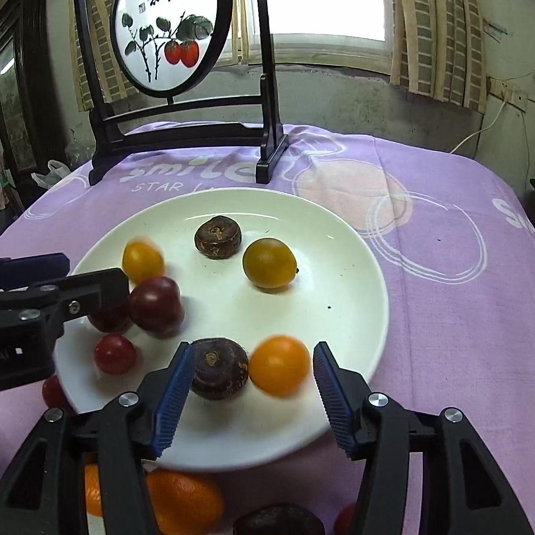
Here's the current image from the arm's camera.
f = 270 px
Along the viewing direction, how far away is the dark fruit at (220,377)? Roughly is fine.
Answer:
Looks like 15 cm.
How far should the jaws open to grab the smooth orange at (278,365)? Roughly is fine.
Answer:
3 cm, roughly.
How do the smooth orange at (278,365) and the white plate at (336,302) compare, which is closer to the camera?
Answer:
The smooth orange sits closer.
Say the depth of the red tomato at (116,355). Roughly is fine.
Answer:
Roughly 16 cm from the viewpoint.
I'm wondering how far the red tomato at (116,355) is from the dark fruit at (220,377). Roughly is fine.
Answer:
Straight line: 7 cm.
